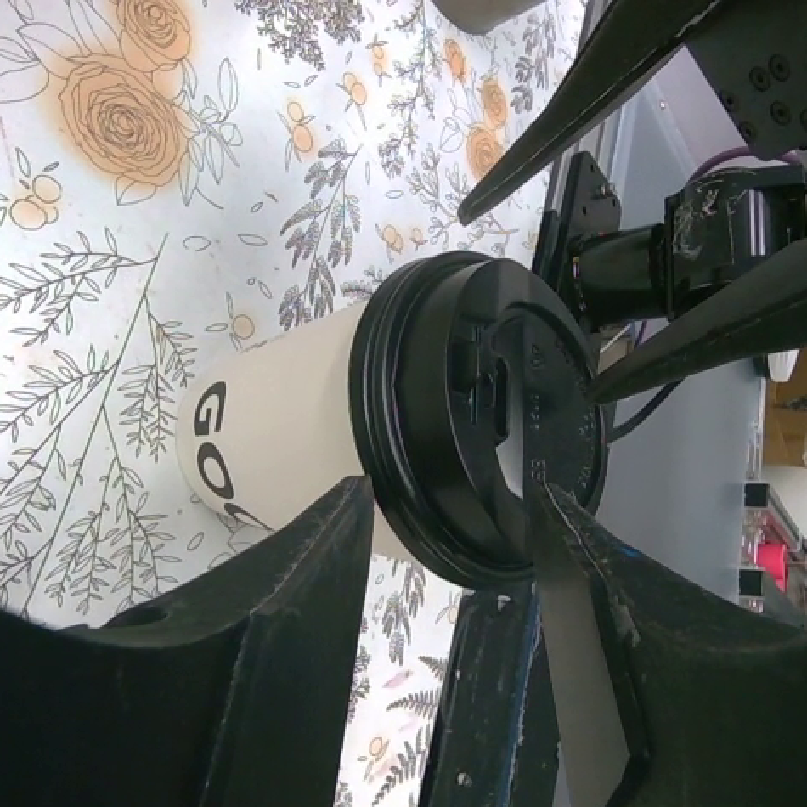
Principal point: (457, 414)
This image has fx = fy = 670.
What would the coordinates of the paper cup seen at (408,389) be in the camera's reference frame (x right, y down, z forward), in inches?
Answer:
(-0.4, -0.2, 5.8)
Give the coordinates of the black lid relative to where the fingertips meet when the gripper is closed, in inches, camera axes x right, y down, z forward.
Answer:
(0.1, -1.2, 0.0)
